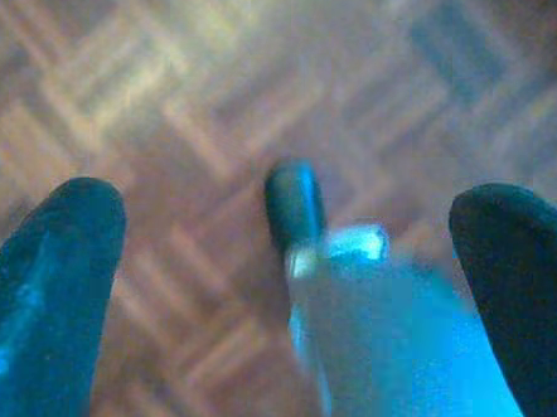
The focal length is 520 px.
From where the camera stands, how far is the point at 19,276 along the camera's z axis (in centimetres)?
6.4

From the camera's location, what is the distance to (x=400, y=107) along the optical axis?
656 mm

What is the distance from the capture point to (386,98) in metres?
0.654

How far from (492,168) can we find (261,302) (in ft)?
1.135

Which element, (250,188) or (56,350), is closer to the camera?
(56,350)

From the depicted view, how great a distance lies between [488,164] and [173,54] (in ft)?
1.406

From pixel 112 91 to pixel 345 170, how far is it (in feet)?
1.035

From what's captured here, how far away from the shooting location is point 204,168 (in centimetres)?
65.4

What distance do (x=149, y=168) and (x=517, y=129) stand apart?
1.564ft

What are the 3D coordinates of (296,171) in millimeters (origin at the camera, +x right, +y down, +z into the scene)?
(22, -46, 638)

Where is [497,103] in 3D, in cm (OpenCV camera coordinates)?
(28.0, -13.5, 66.2)

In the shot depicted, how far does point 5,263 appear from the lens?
6.6cm

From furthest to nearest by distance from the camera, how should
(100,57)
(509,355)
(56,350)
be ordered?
(100,57) → (509,355) → (56,350)

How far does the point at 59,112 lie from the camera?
2.095ft

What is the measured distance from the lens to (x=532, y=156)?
673 mm

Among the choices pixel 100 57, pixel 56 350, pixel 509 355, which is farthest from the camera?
pixel 100 57

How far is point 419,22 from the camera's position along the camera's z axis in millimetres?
643

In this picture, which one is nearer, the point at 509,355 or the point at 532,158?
the point at 509,355

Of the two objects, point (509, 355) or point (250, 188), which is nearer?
point (509, 355)

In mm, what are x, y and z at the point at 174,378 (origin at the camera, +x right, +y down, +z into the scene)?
(-137, 223, 684)

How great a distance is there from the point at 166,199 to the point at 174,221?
0.029 m

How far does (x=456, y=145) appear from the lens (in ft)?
2.184

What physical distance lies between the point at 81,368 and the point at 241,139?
589 mm
